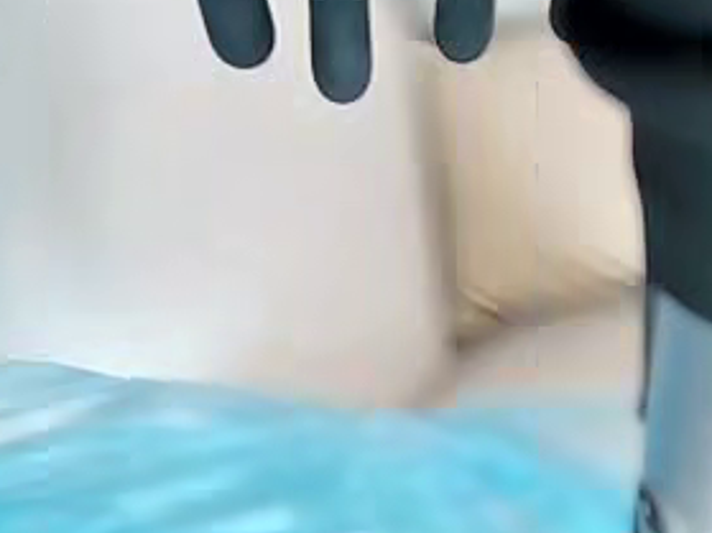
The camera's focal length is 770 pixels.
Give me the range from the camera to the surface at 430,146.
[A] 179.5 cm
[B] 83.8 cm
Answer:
B
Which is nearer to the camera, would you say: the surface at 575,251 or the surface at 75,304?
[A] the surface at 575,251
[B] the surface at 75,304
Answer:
B
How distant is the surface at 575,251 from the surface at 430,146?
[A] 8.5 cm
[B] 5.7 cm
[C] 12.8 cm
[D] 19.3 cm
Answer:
D
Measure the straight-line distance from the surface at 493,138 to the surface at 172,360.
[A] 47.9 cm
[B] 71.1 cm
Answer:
A
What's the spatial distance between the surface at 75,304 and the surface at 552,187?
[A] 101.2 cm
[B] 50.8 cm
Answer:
B
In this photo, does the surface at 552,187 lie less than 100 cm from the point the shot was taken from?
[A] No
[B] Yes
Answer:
B
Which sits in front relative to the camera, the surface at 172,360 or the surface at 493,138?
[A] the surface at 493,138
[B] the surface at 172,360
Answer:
B
